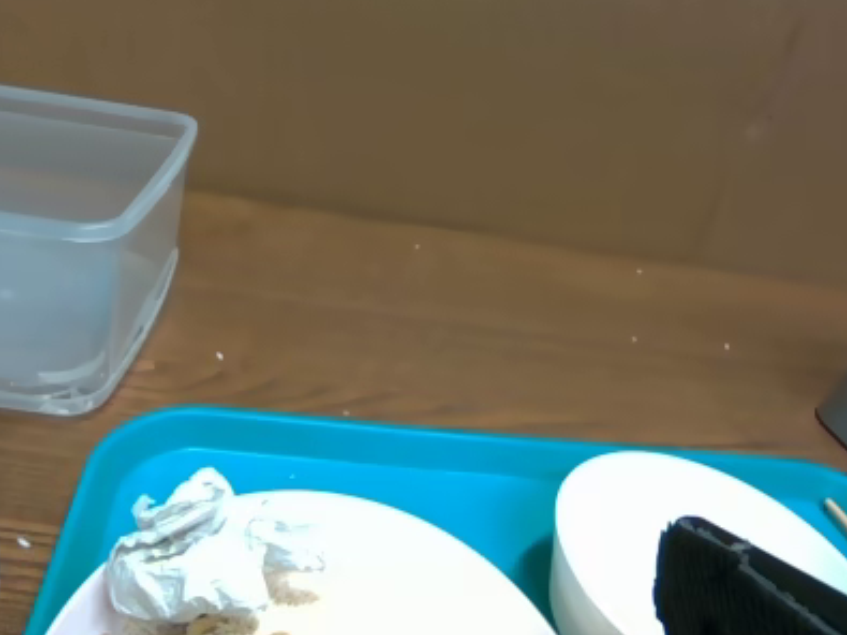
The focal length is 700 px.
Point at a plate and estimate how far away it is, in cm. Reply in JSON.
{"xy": [423, 603], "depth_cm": 27.6}
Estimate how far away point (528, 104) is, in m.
0.567
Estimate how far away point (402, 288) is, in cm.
51.6
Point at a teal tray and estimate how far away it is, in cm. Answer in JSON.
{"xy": [399, 466], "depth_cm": 34.9}
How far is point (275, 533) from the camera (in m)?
0.253
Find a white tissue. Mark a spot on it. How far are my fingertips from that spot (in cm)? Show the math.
Where the fingertips would meet: pixel (321, 545), depth ≈ 9.5 cm
White tissue: pixel (189, 565), depth ≈ 23.3 cm
Forward = object depth - fingertip depth = 23.3 - 9.5 = 13.8 cm
Right of the fingertips ≈ -4.6 cm
Down from the fingertips ≈ 5.6 cm
Distance = √(forward² + right² + down²) = √(13.8² + (-4.6)² + 5.6²) = 15.6 cm
